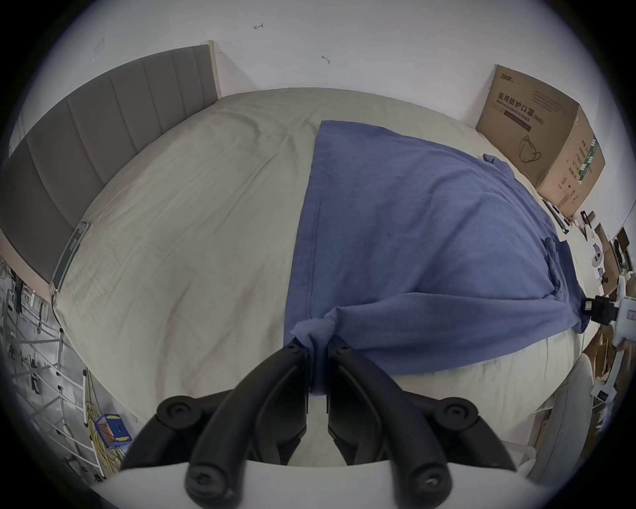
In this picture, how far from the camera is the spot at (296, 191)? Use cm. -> 21.0 cm
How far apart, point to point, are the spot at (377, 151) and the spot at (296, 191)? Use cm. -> 17.3 cm
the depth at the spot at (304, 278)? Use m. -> 0.151 m
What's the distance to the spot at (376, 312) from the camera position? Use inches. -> 4.9 in
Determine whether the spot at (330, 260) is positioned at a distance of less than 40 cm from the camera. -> Yes
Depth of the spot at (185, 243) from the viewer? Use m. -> 0.167 m
